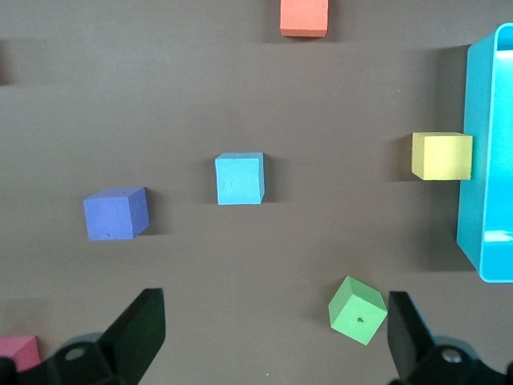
Seen from the wrist camera, the blue block seen at (117, 216) is offset from the fingertips by 24.1 cm left.
The camera is separated from the blue block seen at (117, 216) by 51.7 cm.
